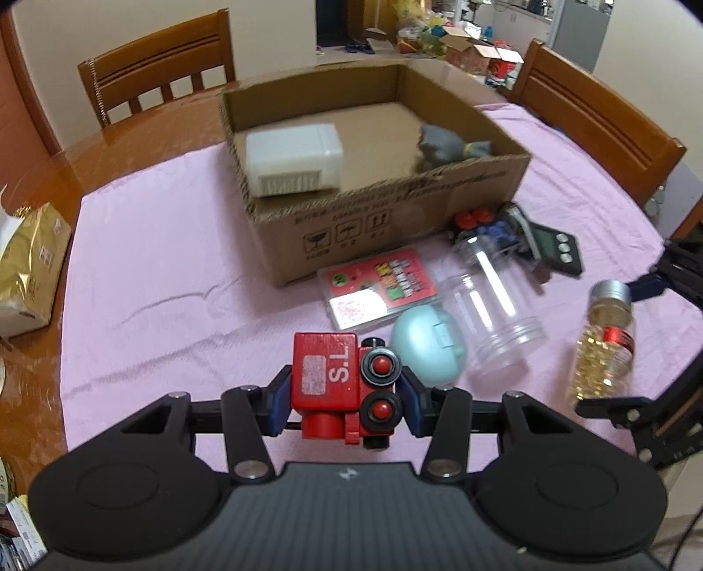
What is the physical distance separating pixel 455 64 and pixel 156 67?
3.026m

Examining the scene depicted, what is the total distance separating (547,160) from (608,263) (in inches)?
7.06

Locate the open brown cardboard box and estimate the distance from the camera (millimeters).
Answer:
(396, 229), 255 millimeters

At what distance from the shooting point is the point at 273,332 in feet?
0.772

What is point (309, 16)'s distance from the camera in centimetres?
144.3

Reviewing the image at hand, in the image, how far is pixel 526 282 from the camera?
10.46 inches

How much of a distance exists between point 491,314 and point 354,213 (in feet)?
0.388

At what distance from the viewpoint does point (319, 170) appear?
0.261 metres

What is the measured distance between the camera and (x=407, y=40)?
105.64 inches

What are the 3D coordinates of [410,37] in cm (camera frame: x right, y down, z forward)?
(68.2, -281.2, 269.8)

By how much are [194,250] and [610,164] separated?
0.674 m

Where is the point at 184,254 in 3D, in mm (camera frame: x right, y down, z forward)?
(-148, -38, 271)

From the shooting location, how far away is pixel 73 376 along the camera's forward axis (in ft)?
0.666

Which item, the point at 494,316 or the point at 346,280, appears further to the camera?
the point at 346,280

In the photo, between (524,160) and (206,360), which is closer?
(206,360)

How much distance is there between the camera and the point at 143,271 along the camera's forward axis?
10.26 inches

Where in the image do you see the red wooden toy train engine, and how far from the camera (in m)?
[343, 387], 0.133 m

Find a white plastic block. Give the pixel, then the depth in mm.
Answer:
[292, 158], 253 mm

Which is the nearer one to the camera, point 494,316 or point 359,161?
point 494,316

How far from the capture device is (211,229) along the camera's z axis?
28.6 cm
